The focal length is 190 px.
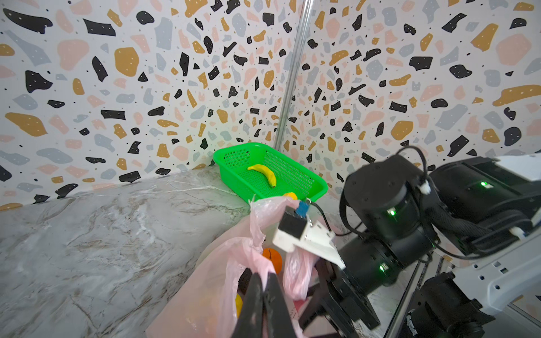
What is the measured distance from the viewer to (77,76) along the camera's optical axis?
1.463ft

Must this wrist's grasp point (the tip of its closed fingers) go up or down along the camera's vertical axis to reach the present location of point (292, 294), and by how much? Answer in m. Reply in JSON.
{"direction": "down", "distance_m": 0.064}

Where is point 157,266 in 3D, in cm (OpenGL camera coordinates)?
(-24.0, -17.9, -41.8)

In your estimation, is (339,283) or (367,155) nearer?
(339,283)

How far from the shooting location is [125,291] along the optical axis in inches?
14.44

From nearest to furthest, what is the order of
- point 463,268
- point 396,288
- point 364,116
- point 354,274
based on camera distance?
point 354,274 → point 463,268 → point 396,288 → point 364,116

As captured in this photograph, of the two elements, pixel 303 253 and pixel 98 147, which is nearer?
pixel 303 253

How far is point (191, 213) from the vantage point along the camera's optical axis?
0.559m

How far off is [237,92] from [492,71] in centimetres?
73.2

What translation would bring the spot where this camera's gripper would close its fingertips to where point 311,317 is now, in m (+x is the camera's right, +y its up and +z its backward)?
(0.050, -0.092, -0.116)

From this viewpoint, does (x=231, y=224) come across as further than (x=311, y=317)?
Yes

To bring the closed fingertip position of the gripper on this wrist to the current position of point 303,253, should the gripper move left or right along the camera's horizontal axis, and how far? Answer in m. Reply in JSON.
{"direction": "right", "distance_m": 0.042}

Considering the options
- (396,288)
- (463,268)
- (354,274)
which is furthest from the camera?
(396,288)

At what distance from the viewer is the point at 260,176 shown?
2.548ft

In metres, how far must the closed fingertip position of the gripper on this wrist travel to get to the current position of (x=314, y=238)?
0.143

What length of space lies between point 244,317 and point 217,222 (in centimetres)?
50.6

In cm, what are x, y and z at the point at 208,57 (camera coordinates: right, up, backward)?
(-19.0, 36.7, -61.7)

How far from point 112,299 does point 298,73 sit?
93.1 cm

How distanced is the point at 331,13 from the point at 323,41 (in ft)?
0.272

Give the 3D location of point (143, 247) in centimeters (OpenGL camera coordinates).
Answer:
(-29.1, -15.0, -44.6)

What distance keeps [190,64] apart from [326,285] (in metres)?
0.658

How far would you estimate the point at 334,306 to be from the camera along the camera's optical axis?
202mm

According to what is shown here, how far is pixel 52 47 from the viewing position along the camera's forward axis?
1.325ft

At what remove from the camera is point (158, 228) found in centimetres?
49.4

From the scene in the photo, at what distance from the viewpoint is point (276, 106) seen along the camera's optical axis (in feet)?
2.983

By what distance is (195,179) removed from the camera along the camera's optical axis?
0.687m

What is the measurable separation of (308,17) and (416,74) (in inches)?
18.01
